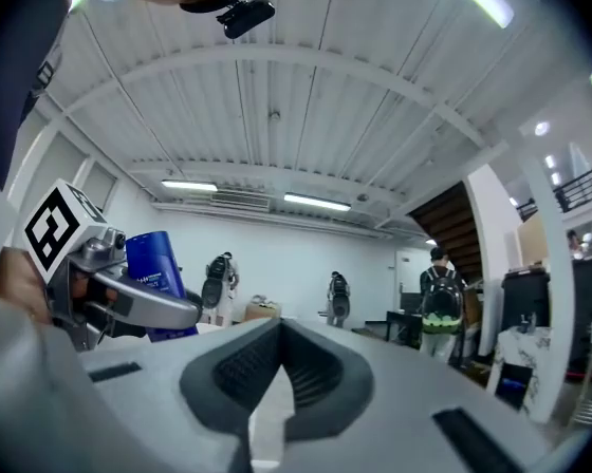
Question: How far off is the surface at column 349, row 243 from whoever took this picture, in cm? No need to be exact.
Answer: It's 396 centimeters away.

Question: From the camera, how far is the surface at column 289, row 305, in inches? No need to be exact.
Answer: It's 125 inches away.

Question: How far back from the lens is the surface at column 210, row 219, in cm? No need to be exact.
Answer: 362 centimeters or so.

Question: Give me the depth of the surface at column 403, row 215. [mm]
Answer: Around 2921 millimeters.

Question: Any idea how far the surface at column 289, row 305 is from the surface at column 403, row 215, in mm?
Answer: Estimated: 2985 millimeters.

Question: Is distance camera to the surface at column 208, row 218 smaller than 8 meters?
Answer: Yep.

